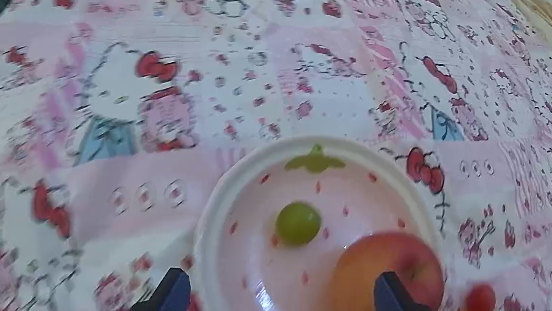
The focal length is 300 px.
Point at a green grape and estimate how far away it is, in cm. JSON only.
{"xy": [297, 222], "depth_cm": 20.9}
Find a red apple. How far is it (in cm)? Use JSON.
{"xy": [408, 257], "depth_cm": 17.2}
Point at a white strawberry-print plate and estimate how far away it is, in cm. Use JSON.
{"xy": [230, 196], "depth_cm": 20.8}
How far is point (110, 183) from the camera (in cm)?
19.3
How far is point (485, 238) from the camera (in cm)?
25.8
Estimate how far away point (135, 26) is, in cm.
24.4
